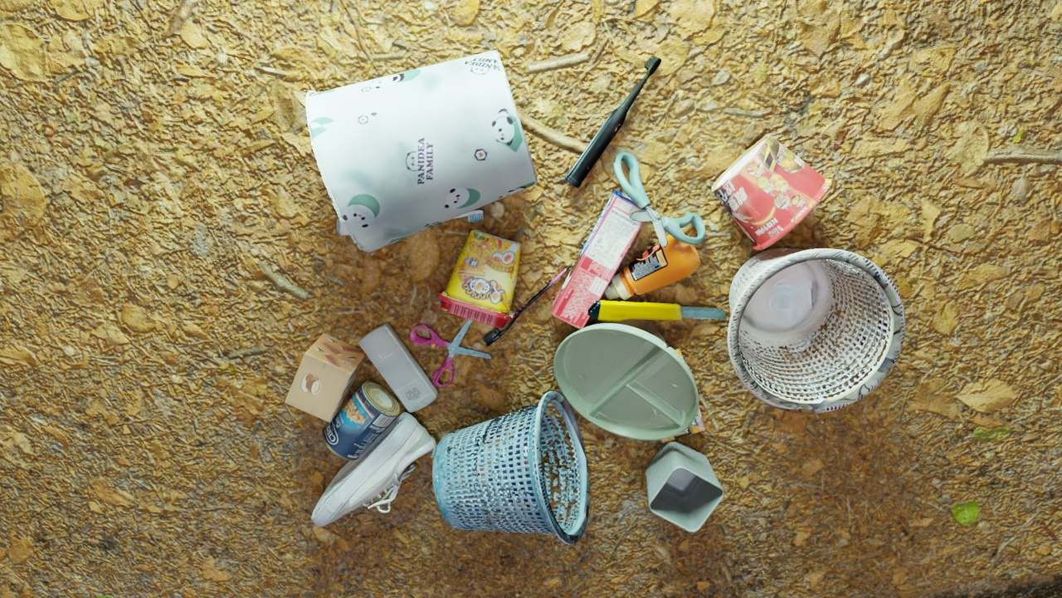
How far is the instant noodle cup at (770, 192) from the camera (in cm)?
106.0
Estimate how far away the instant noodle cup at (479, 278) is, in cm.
112.7
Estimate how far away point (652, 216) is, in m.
1.079
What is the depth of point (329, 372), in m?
1.151
